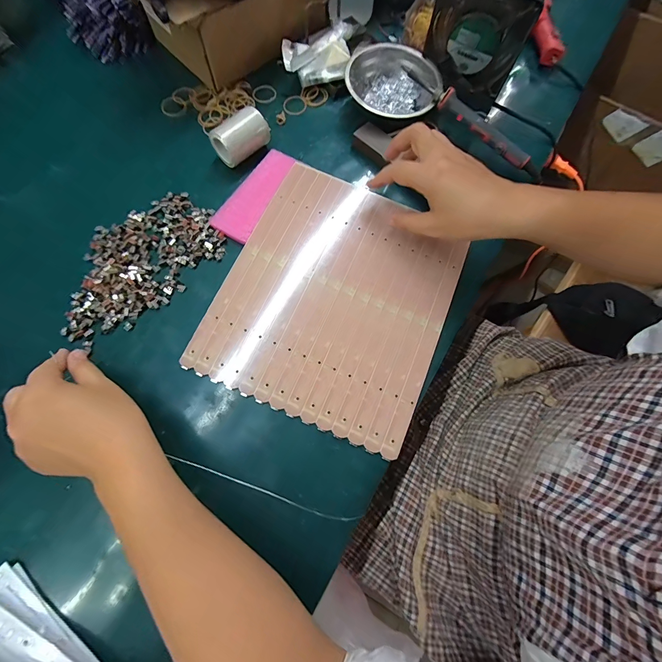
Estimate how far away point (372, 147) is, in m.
0.410
